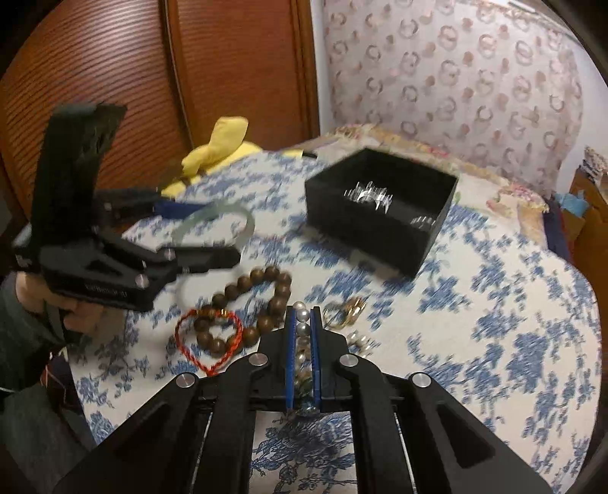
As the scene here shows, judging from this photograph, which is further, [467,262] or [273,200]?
[273,200]

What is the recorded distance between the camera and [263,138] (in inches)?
40.82

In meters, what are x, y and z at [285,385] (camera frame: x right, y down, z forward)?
(-0.006, 0.044, 0.071)

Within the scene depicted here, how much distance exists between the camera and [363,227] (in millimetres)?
203

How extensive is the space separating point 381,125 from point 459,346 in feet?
7.084

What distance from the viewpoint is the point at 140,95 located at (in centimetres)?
51.3

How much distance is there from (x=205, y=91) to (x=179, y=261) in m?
0.896

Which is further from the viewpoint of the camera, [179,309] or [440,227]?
[440,227]

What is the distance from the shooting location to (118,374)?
144 mm

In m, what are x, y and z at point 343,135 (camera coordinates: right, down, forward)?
(0.228, -0.681, 1.182)

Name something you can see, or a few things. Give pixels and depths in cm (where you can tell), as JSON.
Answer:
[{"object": "black box", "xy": [380, 224], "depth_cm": 18.5}, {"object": "gold ring", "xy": [348, 310]}, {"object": "wooden bead bracelet", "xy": [247, 304]}, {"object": "pearl strand", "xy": [302, 331]}]

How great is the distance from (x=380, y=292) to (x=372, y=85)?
2126 mm

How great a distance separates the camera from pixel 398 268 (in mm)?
201

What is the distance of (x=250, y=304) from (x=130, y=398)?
5.68 inches

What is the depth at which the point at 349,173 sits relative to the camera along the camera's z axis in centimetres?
26.9

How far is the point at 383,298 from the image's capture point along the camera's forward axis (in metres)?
0.186

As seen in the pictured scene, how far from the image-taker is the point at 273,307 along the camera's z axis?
6.94 inches

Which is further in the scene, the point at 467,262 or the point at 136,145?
the point at 136,145
